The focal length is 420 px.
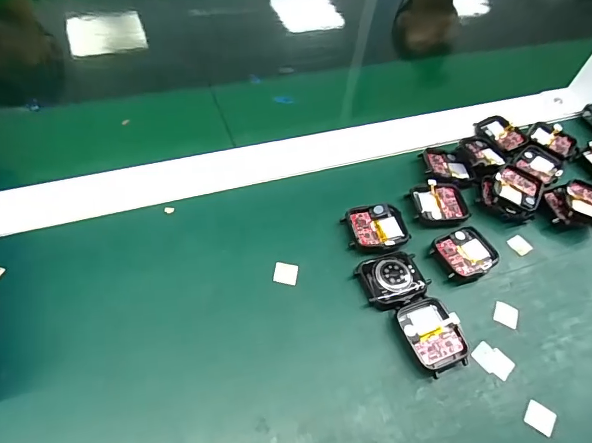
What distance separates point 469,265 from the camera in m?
0.301

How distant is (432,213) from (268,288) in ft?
0.469

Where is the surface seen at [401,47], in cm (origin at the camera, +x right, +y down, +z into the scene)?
(36.1, -59.7, 142.1)

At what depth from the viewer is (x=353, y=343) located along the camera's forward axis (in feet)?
0.866

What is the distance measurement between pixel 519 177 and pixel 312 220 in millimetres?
180

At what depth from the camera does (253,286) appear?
0.283 metres

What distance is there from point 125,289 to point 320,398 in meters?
0.142

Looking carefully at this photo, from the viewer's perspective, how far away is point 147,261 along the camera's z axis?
0.286m

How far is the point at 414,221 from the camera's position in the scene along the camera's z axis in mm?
322

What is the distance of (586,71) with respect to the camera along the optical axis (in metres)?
0.438

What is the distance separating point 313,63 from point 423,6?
66.7 centimetres

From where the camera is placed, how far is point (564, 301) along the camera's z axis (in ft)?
0.984

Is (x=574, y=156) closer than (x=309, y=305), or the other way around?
(x=309, y=305)

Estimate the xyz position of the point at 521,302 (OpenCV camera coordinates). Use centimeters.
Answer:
(16.0, 5.8, 29.5)

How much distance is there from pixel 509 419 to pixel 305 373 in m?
0.125

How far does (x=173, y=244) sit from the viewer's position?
29.5 centimetres

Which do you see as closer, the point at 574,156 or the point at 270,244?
the point at 270,244

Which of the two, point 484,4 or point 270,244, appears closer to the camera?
point 270,244

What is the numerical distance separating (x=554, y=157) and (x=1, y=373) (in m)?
0.449

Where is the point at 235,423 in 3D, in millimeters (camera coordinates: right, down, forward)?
(-34, 113, 232)

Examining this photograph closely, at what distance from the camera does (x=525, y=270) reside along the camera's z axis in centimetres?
31.1

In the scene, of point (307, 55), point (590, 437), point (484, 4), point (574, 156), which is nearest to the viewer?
point (590, 437)

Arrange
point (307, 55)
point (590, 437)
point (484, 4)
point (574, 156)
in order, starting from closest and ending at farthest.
1. point (590, 437)
2. point (574, 156)
3. point (307, 55)
4. point (484, 4)
